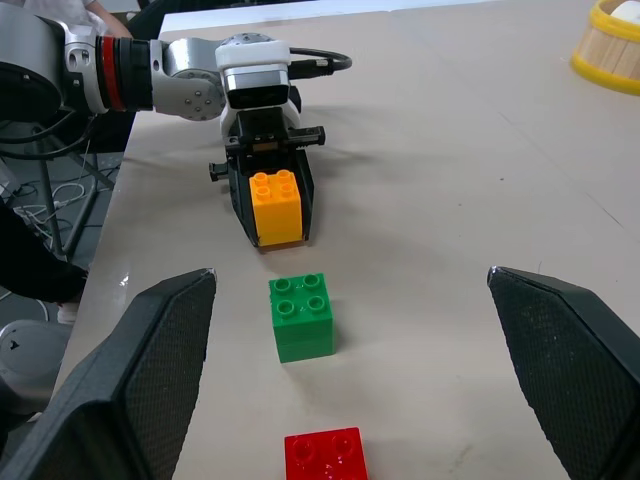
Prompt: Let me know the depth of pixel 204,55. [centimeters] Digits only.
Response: 32

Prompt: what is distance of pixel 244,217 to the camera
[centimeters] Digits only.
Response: 28

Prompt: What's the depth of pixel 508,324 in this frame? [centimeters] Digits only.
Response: 9

